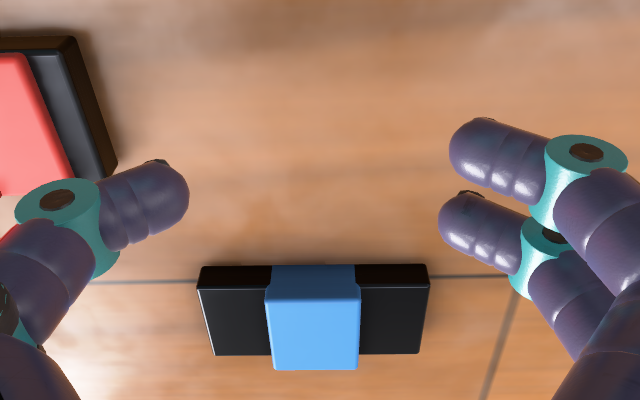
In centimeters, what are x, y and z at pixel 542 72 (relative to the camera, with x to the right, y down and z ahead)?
(7.4, -4.2, 16.5)

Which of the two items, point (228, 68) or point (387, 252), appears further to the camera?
point (387, 252)

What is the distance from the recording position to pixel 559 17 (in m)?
0.154

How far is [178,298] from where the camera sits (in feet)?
0.774

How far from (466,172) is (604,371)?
51 millimetres

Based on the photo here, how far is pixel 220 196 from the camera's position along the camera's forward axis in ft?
0.650

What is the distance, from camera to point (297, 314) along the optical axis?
20.9 cm

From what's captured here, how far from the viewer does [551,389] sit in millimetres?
283

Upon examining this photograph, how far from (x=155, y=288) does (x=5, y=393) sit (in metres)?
0.173

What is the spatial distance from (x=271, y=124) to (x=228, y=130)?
0.016 m

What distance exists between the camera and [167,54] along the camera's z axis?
162 mm

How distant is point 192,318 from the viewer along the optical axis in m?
0.245

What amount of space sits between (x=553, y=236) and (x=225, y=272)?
149 millimetres

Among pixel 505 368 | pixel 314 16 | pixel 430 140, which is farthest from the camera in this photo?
pixel 505 368

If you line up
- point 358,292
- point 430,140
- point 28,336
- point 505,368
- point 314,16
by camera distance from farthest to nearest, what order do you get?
point 505,368 → point 358,292 → point 430,140 → point 314,16 → point 28,336

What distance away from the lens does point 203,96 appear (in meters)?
0.171

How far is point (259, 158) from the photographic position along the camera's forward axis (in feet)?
0.613

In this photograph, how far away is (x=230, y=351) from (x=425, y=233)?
10.9 centimetres

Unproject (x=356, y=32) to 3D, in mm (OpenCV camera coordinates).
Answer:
(11, -53, 157)

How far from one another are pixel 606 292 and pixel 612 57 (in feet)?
0.351

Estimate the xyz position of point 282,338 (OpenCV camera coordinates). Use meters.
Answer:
(-0.016, 0.061, 0.219)

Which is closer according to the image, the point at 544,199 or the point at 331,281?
the point at 544,199
